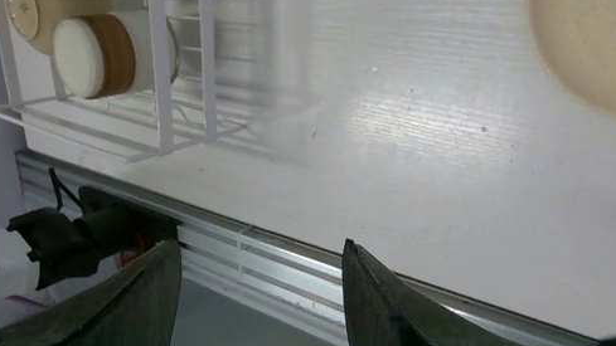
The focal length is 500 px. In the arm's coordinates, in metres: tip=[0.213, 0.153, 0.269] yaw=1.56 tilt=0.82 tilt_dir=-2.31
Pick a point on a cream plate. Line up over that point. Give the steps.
Cream plate: pixel (598, 9)
Going straight down, the gripper lands at: (508, 111)
Gap right in the picture ~ 0.042 m
Gap up in the picture ~ 0.066 m
Picture right, in the arm's axes = (cos(yaw), sin(yaw)) = (cos(1.56), sin(1.56)) = (0.011, 1.000)
Picture up, in the arm's axes = (-sin(yaw), cos(yaw)) = (-1.000, 0.011)
Move = gap right * picture right + gap up * picture up = 0.042 * (0.011, 1.000) + 0.066 * (-1.000, 0.011) = (-0.066, 0.043) m
New position = tip + move = (0.213, 0.153) + (-0.066, 0.043) = (0.147, 0.196) m
Length of the move = sqrt((-0.066)**2 + 0.043**2) = 0.079 m
Lined up before the move (within 0.02 m)? 0.079 >= 0.02, so no
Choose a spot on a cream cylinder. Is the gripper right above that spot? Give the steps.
Cream cylinder: pixel (103, 50)
Going straight down, the gripper lands at: (508, 111)
Gap right in the picture ~ -0.280 m
Gap up in the picture ~ 0.035 m
Picture right, in the arm's axes = (cos(yaw), sin(yaw)) = (cos(1.56), sin(1.56)) = (0.011, 1.000)
Picture up, in the arm's axes = (-sin(yaw), cos(yaw)) = (-1.000, 0.011)
Move = gap right * picture right + gap up * picture up = -0.280 * (0.011, 1.000) + 0.035 * (-1.000, 0.011) = (-0.038, -0.280) m
New position = tip + move = (0.213, 0.153) + (-0.038, -0.280) = (0.175, -0.127) m
Length of the move = sqrt((-0.038)**2 + (-0.280)**2) = 0.283 m
Lined up (within 0.02 m)? 0.283 >= 0.02, so no
